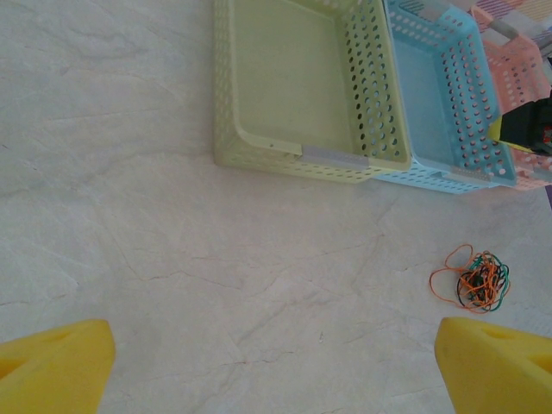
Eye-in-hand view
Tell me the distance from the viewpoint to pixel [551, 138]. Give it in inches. 16.3 in
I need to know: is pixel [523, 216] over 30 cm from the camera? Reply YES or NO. YES
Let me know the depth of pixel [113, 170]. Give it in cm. 30.4 cm
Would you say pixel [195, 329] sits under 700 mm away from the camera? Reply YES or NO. YES
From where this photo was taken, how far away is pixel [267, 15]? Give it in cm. 44.6 cm
